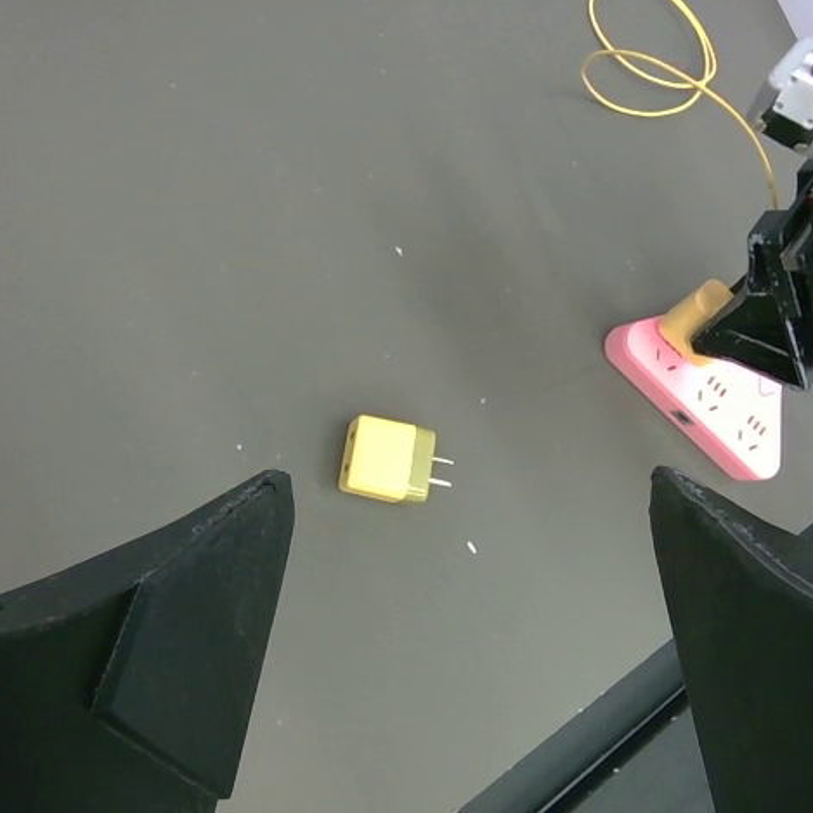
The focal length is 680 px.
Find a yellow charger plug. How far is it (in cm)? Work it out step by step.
Location: (389, 461)
Endpoints: (345, 452), (432, 469)
Apparent size = √((432 - 345)² + (469 - 452)²) = 89 px
Real size ≈ 4.8 cm
Depth = focal length × real size / apparent size = 680 × 4.8 / 89 = 36.7 cm
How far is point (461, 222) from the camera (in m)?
0.447
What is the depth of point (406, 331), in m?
0.411
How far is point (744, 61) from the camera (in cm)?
62.5
